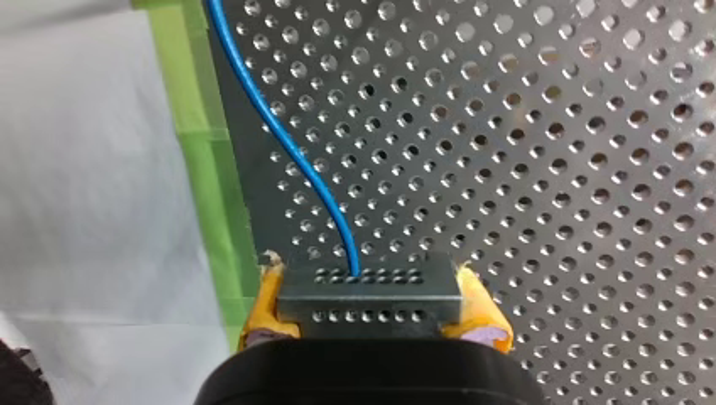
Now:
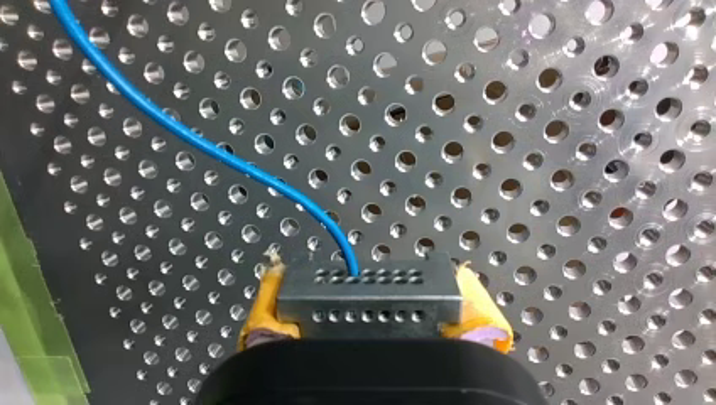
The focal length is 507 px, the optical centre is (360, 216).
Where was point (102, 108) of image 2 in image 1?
[319, 114]
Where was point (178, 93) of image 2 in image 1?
[381, 106]
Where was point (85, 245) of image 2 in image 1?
[288, 215]
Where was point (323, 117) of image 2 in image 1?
[494, 129]
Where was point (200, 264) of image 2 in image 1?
[377, 234]
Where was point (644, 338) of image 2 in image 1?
out of view
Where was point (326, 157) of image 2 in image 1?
[492, 159]
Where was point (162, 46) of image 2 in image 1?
[375, 71]
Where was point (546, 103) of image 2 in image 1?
[677, 128]
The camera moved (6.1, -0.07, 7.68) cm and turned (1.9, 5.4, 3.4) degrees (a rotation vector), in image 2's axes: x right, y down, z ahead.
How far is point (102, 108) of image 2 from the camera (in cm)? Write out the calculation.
Same point in image 1: (319, 114)
Lens distortion: small
With the camera's turn undone = (319, 114) rotated by (-1.9, -5.4, -3.4) degrees = (265, 134)
Disparity in x = 265 - 102 = 163 px
Pixels from centre = 265 - 360 = -95 px
Depth = (focal length · move right - pixels from centre · move ahead) / disparity = (507 · 6.1 - (-95) · 7.68) / 163 = (3092.7 - (-729.6)) / 163 = 3822.3 / 163 = 23.4 cm
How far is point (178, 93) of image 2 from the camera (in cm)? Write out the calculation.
Same point in image 1: (381, 106)
Lens distortion: small
With the camera's turn undone = (381, 106) rotated by (-1.9, -5.4, -3.4) degrees = (327, 124)
Disparity in x = 327 - 178 = 149 px
Pixels from centre = 327 - 360 = -33 px
Depth = (focal length · move right - pixels from centre · move ahead) / disparity = (507 · 6.1 - (-33) · 7.68) / 149 = (3092.7 - (-253.44)) / 149 = 3346.14 / 149 = 22.5 cm
